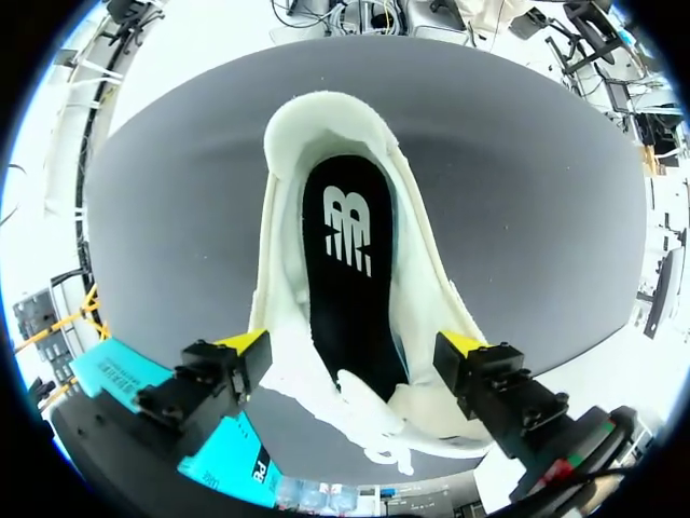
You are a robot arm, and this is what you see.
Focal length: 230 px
Which is nearest the camera out of the point at [485, 212] and the point at [281, 406]?
Answer: the point at [485, 212]
What distance separates the point at [270, 196] from the camera?
Answer: 10.4 cm
depth of the point at [238, 365]
Answer: 7.0 cm
distance camera the point at [167, 178]
Answer: 18.5 cm
How far does the camera sit from the point at [478, 119]?
Answer: 16.1 cm
What distance is the point at [519, 323] from the camera at?
Answer: 19.3 cm
